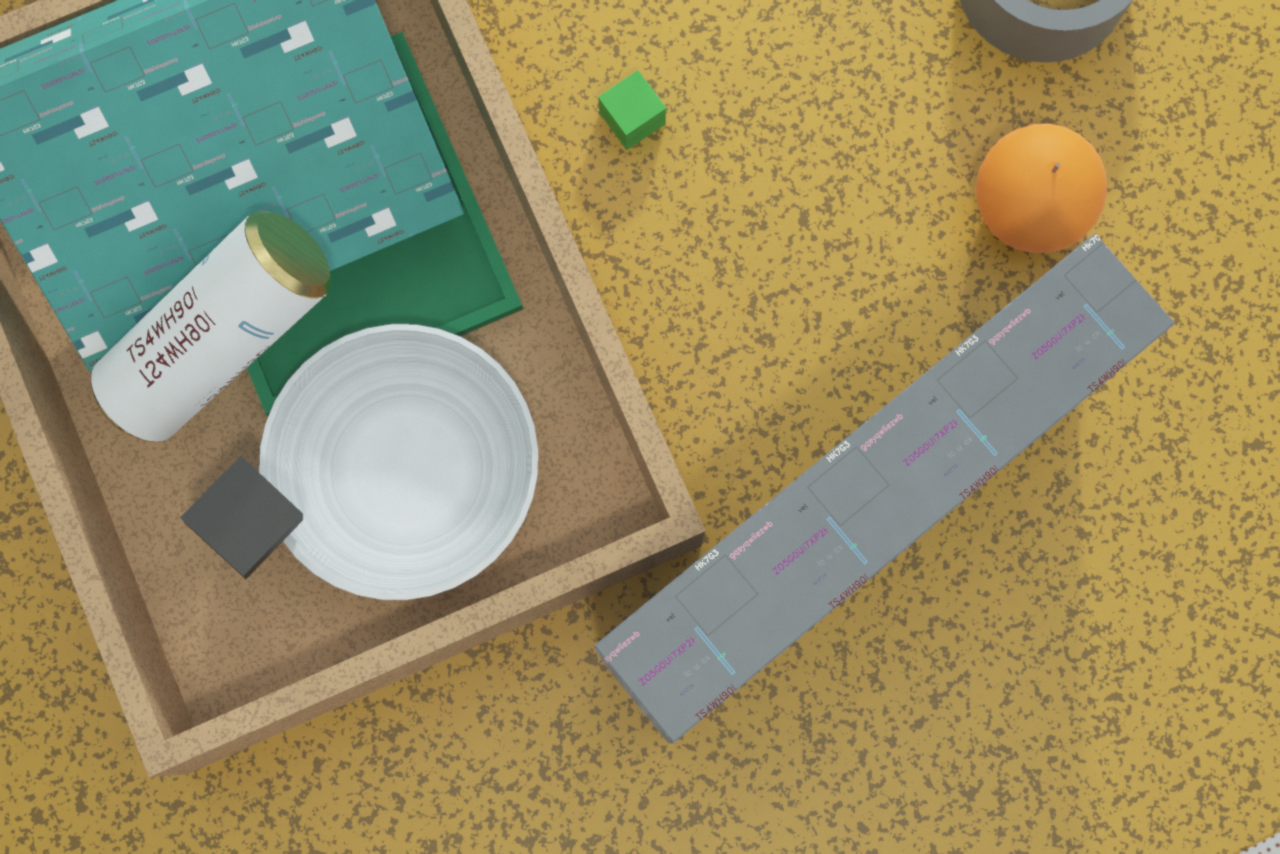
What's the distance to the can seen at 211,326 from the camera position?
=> 894 mm.
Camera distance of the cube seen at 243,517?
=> The cube seen at 243,517 sits about 910 mm away.
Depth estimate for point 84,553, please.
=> 919 mm, roughly.
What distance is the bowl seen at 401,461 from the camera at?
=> Looks like 995 mm.
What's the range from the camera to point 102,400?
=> Around 926 mm.
